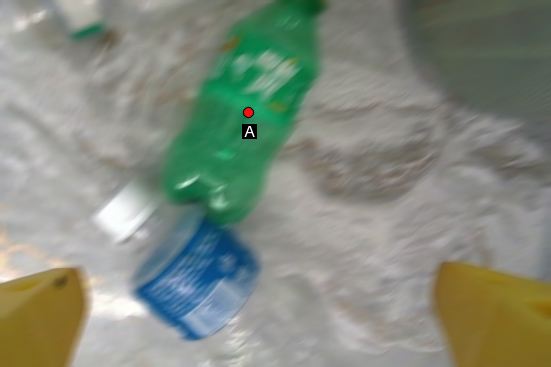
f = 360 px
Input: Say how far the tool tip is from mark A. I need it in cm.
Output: 11.2
